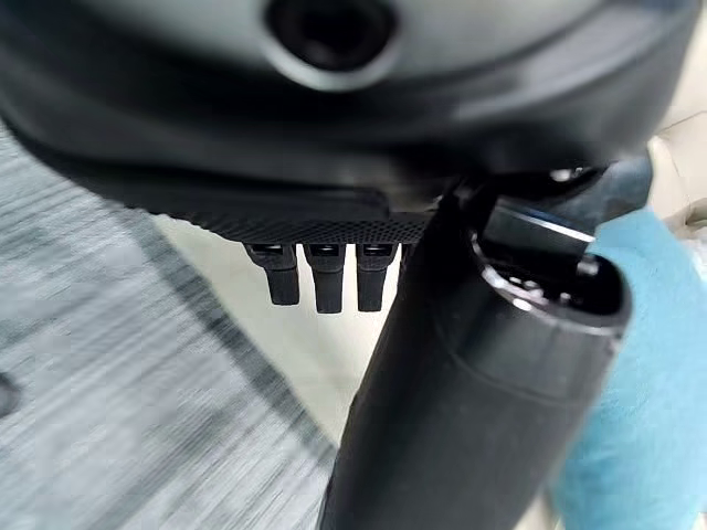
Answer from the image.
Prompt: camera-to-pixel (99, 458) minus camera-to-pixel (623, 284)? In cm, please.
Response: 42.5

Prompt: what depth is pixel (214, 327) at
In cm, please.
Response: 58.0

Prompt: How far is pixel (478, 242) from where the picture was taken? In cm, please.
Response: 6.0

Prompt: How far is pixel (7, 431) away from pixel (478, 242)? In cm, please.
Response: 66.7

Prompt: Give me the depth of pixel (35, 225). In cm, please.
Response: 48.9

Prompt: i need the depth for pixel (7, 431)
In cm, please.
Response: 43.8

